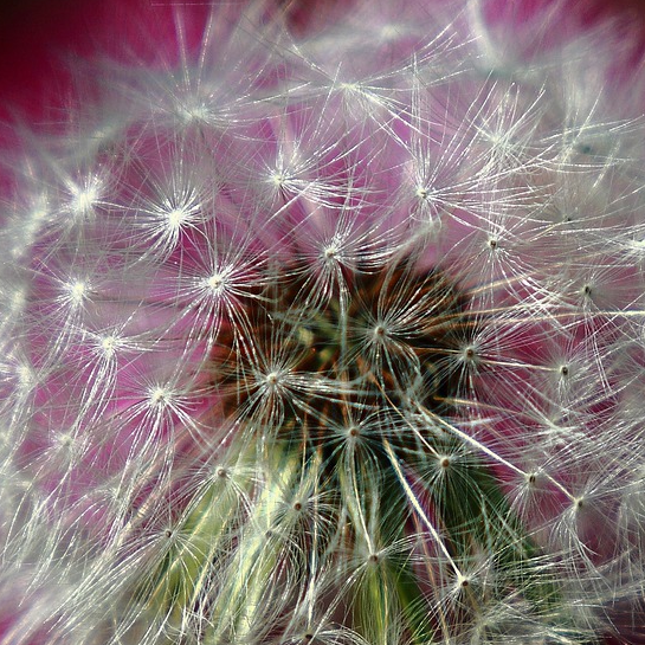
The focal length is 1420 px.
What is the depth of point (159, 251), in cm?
7.9
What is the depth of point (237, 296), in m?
0.077
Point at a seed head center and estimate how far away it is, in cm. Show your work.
Position in the image: (344, 349)
Opposite edges: (211, 365), (471, 335)
Apparent size = √((471 − 211)² + (365 − 335)²) = 262 px
Actual size ≈ 1.4 cm
Depth = focal length × actual size / apparent size = 1420 × 1.4 / 262 = 7.6 cm
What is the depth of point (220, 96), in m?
0.080
